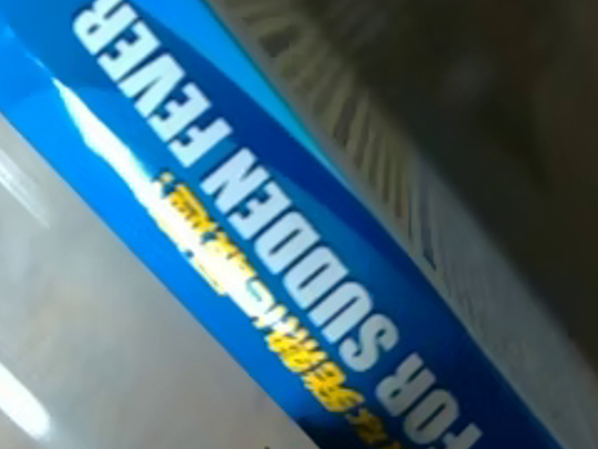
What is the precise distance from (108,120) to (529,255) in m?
0.14

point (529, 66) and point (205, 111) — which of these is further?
point (529, 66)

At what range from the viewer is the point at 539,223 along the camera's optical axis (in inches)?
7.34

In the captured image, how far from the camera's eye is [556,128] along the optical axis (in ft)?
0.59

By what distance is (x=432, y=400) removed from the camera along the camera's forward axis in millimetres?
84

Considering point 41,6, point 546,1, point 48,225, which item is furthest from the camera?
point 48,225

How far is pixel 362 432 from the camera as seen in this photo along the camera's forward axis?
0.275 ft

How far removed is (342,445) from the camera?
84 millimetres

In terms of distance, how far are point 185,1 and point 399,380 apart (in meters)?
0.04

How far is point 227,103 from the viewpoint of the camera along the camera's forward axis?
76 millimetres

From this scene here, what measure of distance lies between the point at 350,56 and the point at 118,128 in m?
0.11

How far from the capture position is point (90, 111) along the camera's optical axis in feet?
0.25

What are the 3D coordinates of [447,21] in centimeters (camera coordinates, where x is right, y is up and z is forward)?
(3.2, 4.4, 17.6)

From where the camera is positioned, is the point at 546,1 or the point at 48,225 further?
the point at 48,225

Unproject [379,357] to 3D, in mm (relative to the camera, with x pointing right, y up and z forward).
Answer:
(8, -14, 82)

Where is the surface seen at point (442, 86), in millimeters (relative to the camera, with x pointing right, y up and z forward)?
(32, 31, 180)

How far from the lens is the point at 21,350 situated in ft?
0.71

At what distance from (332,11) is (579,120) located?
59 millimetres

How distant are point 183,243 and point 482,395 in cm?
3.5

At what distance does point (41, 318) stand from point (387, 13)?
0.12 m

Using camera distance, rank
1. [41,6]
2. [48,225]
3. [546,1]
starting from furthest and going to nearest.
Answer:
[48,225] → [546,1] → [41,6]

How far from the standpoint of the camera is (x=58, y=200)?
0.20 m
